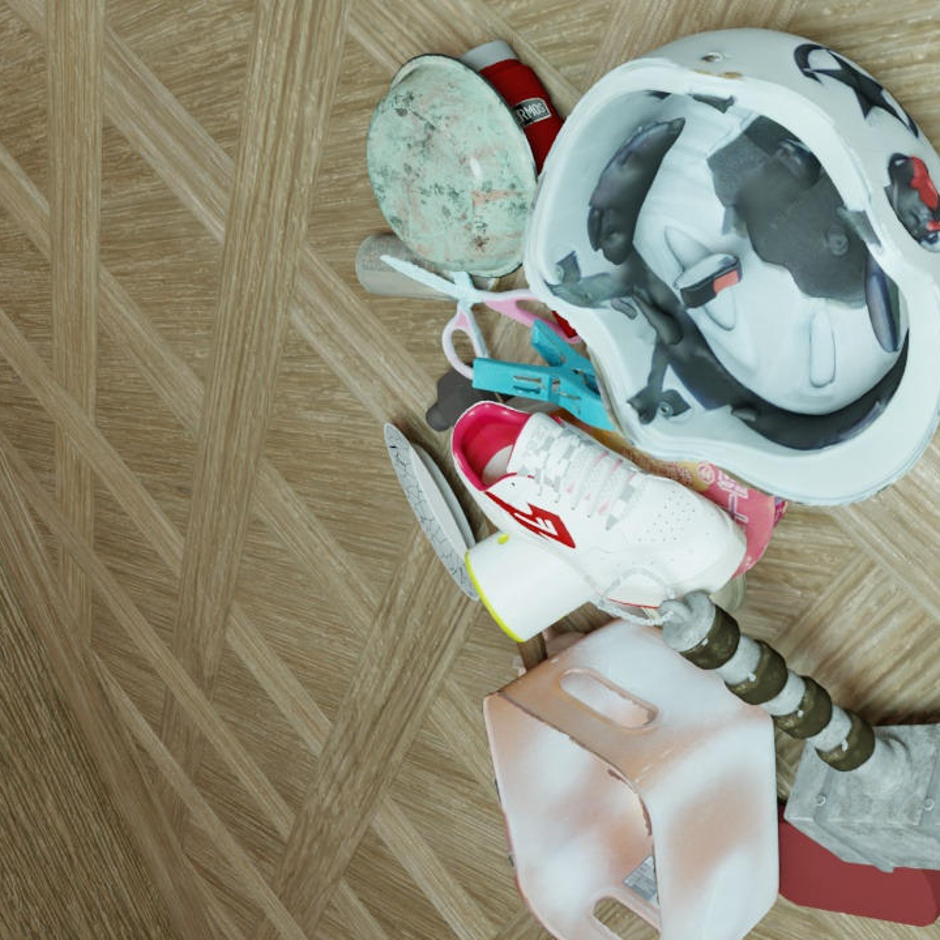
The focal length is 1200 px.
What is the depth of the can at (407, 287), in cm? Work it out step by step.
Edge pixels: (369, 235), (488, 288)
True size parallel to the image plane ≈ 11.0 cm
Size in the image = √((488 − 369)² + (288 − 235)²) = 130 px
Depth = focal length × true size / size in the image = 1200 × 11.0 / 130 = 101.5 cm
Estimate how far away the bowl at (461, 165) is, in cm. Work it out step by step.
Edge pixels: (447, 56), (447, 272)
True size parallel to the image plane ≈ 14.7 cm
Size in the image = 272 − 56 = 216 px
Depth = focal length × true size / size in the image = 1200 × 14.7 / 216 = 81.7 cm
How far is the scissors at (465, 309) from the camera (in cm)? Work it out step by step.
Edge pixels: (387, 254), (480, 357)
True size parallel to the image plane ≈ 11.1 cm
Size in the image = √((480 − 387)² + (357 − 254)²) = 139 px
Depth = focal length × true size / size in the image = 1200 × 11.1 / 139 = 95.8 cm
